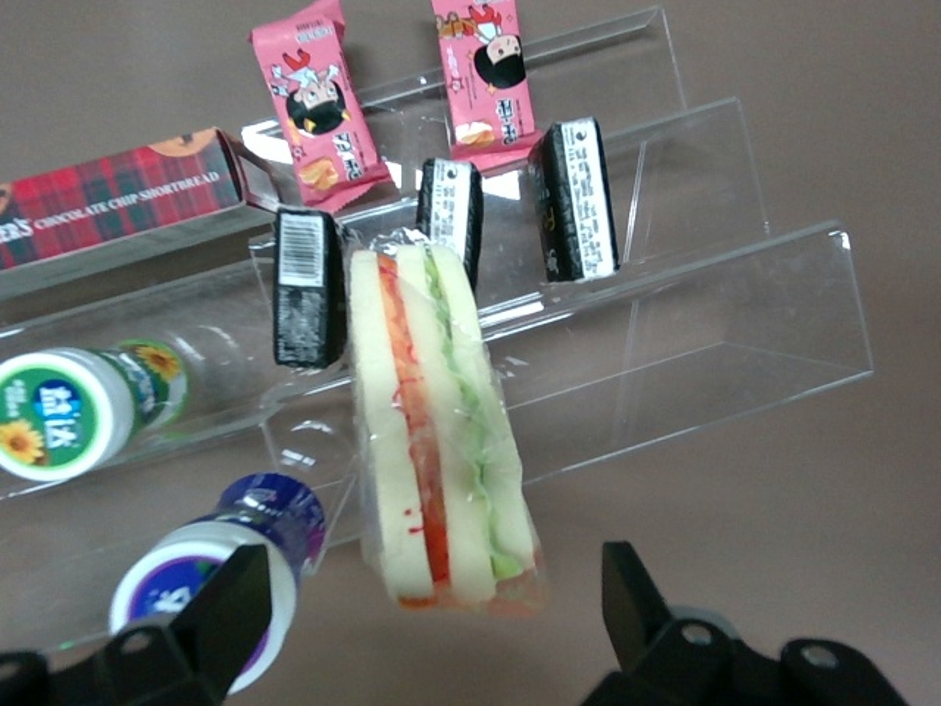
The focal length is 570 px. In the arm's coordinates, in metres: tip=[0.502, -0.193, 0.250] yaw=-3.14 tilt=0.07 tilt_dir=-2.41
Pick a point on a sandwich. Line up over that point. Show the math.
Sandwich: at (433, 427)
Going straight down, the gripper lands at: (442, 527)
Error right in the image ≈ -0.003 m
Error up in the image ≈ 0.026 m
Image right, in the arm's axes = (cos(yaw), sin(yaw)) = (cos(-3.14), sin(-3.14)) = (-1.000, -0.002)
Image up, in the arm's axes = (-sin(yaw), cos(yaw)) = (0.002, -1.000)
Move = error right * image right + error up * image up = -0.003 * (-1.000, -0.002) + 0.026 * (0.002, -1.000) = (0.003, -0.026) m
Goal = tip + move = (0.502, -0.193) + (0.003, -0.026) = (0.505, -0.219) m
Length of the move = sqrt(0.003^2 + (-0.026)^2) = 0.026 m
Lined up already (within 0.02 m)? 0.026 >= 0.02, so no
